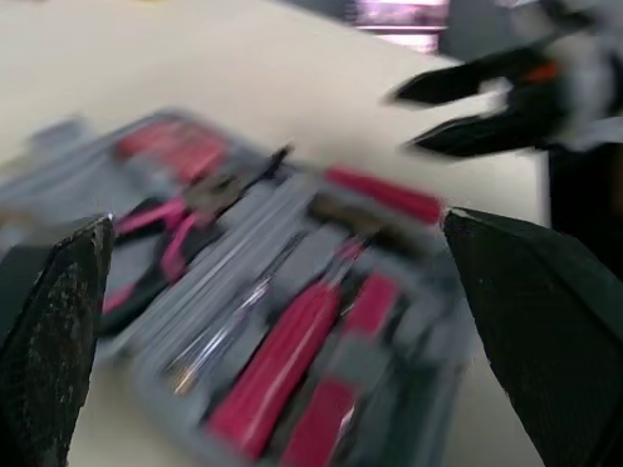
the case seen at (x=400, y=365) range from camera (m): 0.230
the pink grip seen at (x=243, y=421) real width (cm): 2.1
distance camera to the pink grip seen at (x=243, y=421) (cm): 18.6
